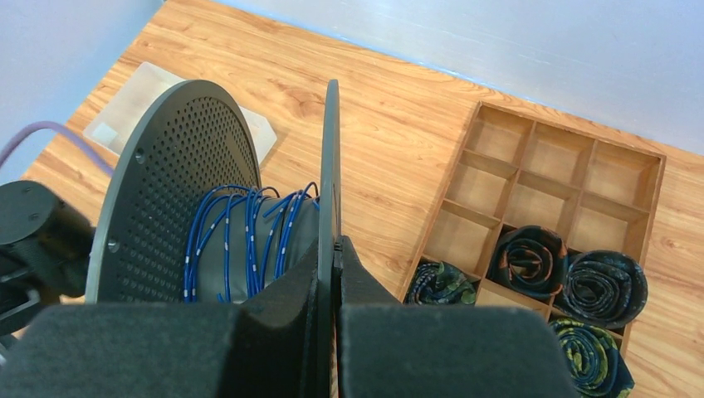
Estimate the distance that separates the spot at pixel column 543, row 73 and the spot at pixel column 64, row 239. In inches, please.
24.4
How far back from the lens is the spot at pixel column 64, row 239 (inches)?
11.7
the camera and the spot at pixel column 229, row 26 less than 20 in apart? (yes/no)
no
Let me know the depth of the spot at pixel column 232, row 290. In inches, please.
5.8
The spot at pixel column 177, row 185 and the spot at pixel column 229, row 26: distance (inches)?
27.8
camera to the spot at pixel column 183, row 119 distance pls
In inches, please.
5.7
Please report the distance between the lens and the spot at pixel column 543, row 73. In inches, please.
20.9
